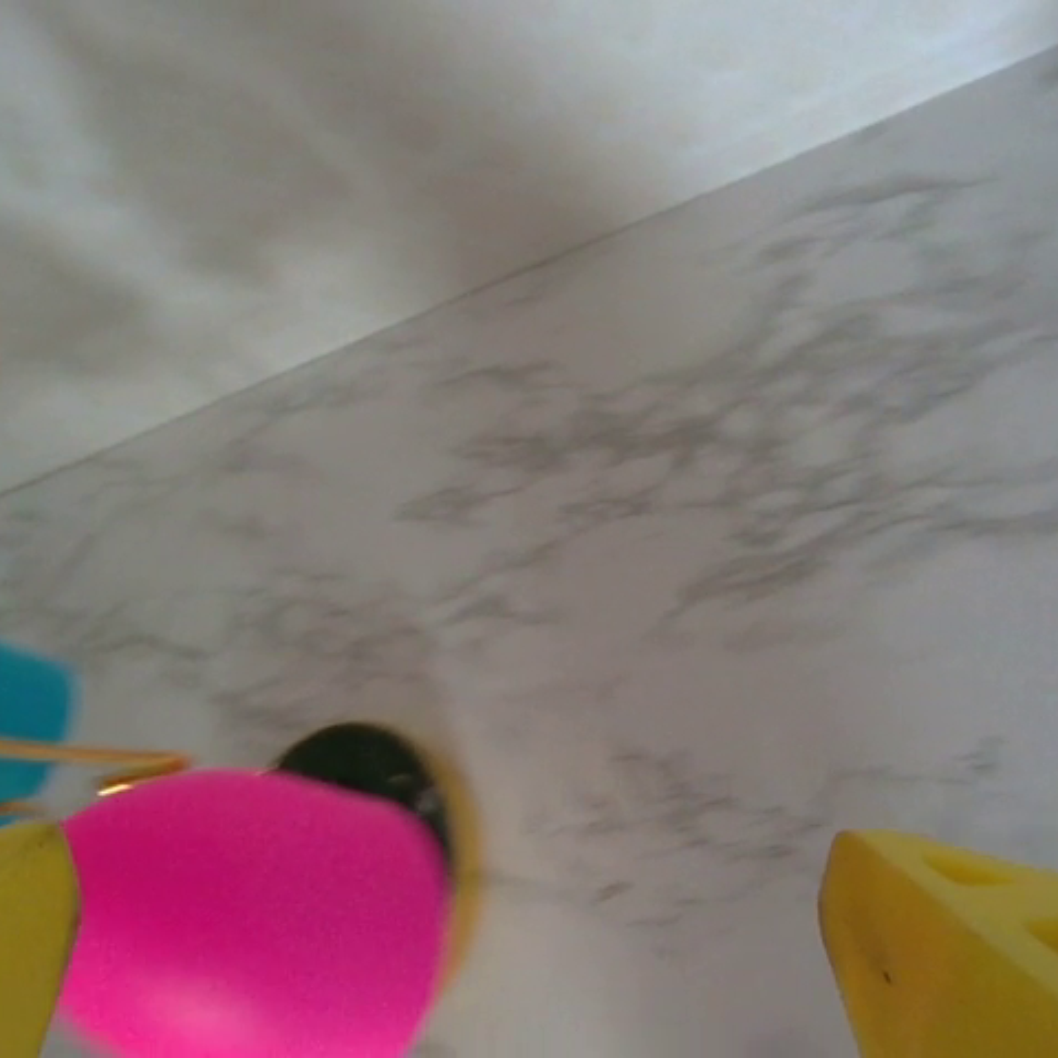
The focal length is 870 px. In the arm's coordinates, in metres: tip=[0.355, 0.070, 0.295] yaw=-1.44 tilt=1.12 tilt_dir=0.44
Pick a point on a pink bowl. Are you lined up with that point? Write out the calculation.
Pink bowl: at (256, 913)
Spot straight below the gripper: (895, 1047)
Error right in the picture: about -0.101 m
Error up in the picture: about 0.018 m
Picture right, in the arm's axes = (cos(yaw), sin(yaw)) = (cos(-1.44), sin(-1.44)) = (0.130, -0.991)
Picture up, in the arm's axes = (-sin(yaw), cos(yaw)) = (0.991, 0.130)
Move = error right * picture right + error up * picture up = -0.101 * (0.130, -0.991) + 0.018 * (0.991, 0.130) = (0.005, 0.102) m
Goal = tip + move = (0.355, 0.070) + (0.005, 0.102) = (0.360, 0.172) m
Distance to move = sqrt(0.005^2 + 0.102^2) = 0.102 m
Lined up (within 0.02 m)? 0.102 >= 0.02, so no
